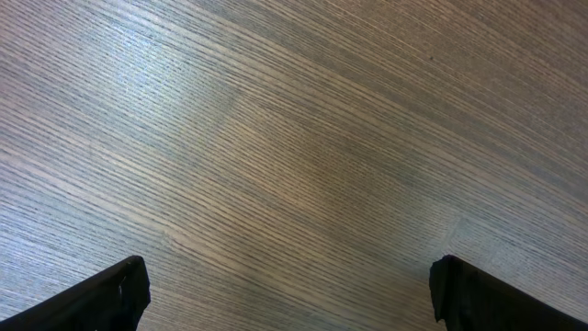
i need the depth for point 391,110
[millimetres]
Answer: 182 millimetres
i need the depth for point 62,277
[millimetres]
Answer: 170 millimetres
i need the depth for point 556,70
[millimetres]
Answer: 192 millimetres
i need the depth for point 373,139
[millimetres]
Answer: 183 millimetres
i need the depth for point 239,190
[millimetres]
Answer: 177 millimetres
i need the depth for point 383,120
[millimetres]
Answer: 182 millimetres
